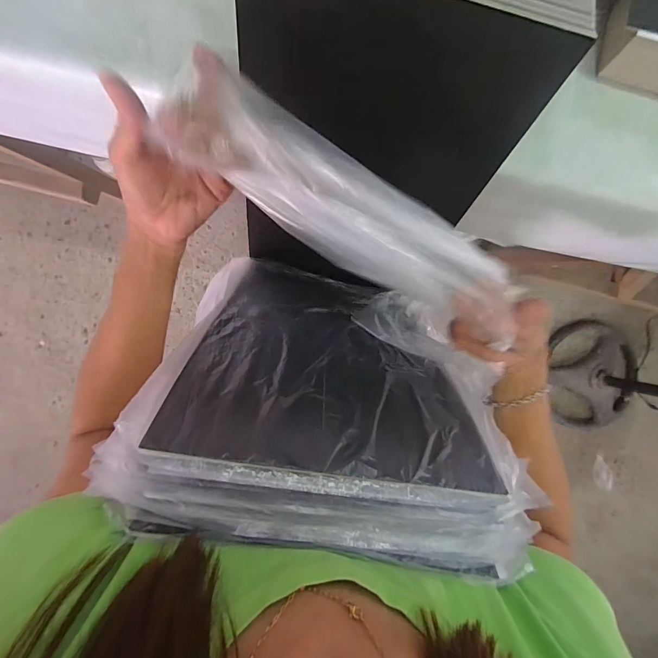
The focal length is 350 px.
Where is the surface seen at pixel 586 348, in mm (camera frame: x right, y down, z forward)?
(897, 67, 1221)

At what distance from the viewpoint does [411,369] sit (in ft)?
1.182

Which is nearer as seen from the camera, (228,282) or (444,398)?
(444,398)

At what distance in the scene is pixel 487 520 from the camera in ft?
0.813

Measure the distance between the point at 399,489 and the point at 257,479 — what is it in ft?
0.319

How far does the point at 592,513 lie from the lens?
1246 mm

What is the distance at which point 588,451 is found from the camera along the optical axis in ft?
4.077

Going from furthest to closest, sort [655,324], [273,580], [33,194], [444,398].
[655,324]
[33,194]
[444,398]
[273,580]

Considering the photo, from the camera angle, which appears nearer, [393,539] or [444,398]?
[393,539]

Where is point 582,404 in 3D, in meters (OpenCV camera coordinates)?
(0.876, 0.262, 1.210)

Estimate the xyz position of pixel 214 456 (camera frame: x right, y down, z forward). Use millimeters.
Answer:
(-76, 84, 230)

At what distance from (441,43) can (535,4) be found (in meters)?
0.098

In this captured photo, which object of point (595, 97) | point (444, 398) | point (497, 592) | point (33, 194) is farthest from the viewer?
point (33, 194)

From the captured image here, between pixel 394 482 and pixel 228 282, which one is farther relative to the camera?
pixel 228 282

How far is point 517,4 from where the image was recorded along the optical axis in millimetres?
270

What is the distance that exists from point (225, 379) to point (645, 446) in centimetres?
156.3

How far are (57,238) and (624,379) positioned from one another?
6.416 feet

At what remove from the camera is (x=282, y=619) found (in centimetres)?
17.7

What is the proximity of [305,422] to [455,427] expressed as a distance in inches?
5.03

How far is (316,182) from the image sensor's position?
233mm

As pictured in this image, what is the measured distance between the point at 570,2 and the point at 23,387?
139.8 cm

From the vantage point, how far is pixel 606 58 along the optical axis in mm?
376

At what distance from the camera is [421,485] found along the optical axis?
24.3 centimetres
